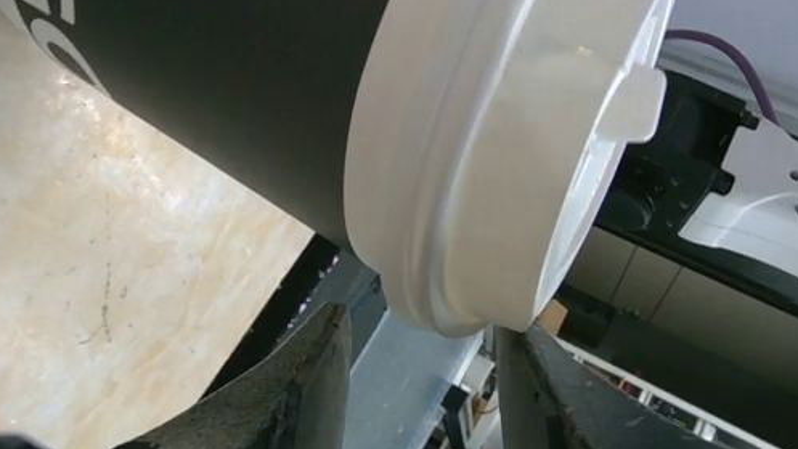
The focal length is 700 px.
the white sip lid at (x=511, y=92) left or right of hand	right
